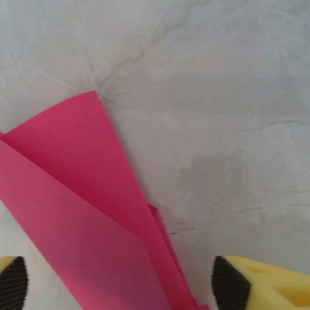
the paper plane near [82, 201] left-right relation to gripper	Left.
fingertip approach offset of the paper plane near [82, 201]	0.024 meters.
